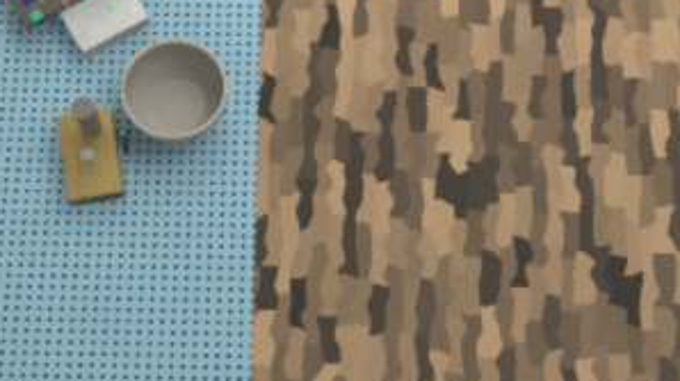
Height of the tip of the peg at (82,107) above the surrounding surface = 5.2cm
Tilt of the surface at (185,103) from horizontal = 0 degrees
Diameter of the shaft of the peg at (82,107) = 2.3cm
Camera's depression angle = 72 degrees
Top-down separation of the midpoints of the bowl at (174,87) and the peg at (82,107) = 9.0cm
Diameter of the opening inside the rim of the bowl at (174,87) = 9.9cm
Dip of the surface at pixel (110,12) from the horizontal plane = 0 degrees
